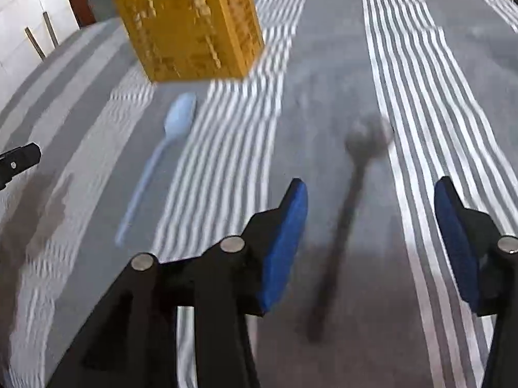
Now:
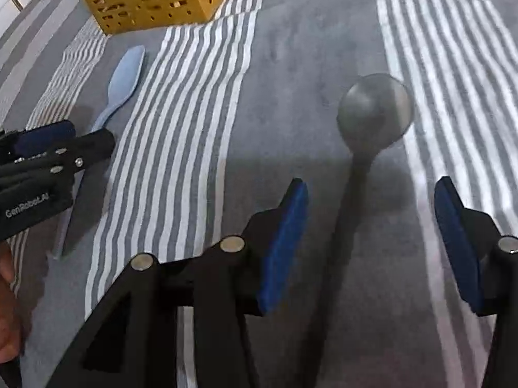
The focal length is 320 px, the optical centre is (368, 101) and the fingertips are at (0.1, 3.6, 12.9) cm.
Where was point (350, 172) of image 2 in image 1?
[352, 180]
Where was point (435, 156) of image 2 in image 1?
[411, 169]
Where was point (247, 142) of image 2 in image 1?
[282, 163]
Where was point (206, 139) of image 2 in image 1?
[252, 163]
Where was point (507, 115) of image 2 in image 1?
[462, 139]
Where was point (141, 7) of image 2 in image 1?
[189, 64]
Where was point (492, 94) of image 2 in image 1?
[451, 126]
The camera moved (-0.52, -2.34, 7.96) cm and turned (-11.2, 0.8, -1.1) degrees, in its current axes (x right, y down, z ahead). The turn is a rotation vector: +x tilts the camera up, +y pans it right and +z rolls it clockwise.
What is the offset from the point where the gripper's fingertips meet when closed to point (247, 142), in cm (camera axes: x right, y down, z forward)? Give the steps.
Same point in image 1: (282, 163)
Lens distortion: small
Corrected for the turn = (282, 163) rotated by (11.2, -0.8, 1.1) degrees = (278, 98)
Parallax in y = 98 - 142 = -44 px
Pixels from centre = 98 - 101 = -3 px
Depth = (focal length * move down - pixels from centre * move ahead) / parallax = (320 * (-2.34) - (-3) * 7.96) / (-44) = (-748.8 - (-23.88)) / (-44) = -724.92 / (-44) = 16.5 cm
Right of the camera: about -6.6 cm
Down from the camera: about 2.3 cm
From the fingertips = (right, down, depth) - fingertips = (-6.6, 2.3, 16.5) - (0.1, 3.6, 12.9) = (-6.7, -1.3, 3.6) cm
Would closing now pinch that exact spot? no
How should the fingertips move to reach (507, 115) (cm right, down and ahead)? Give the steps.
Same point in image 1: (462, 139)
Lens distortion: too large to triangulate
Depth: about 15.5 cm
Right of the camera: about 7.2 cm
Down from the camera: about 0.7 cm
From the fingertips = (right, down, depth) - fingertips = (7.2, 0.7, 15.5) - (0.1, 3.6, 12.9) = (7.1, -2.9, 2.6) cm
Would closing now pinch that exact spot? no
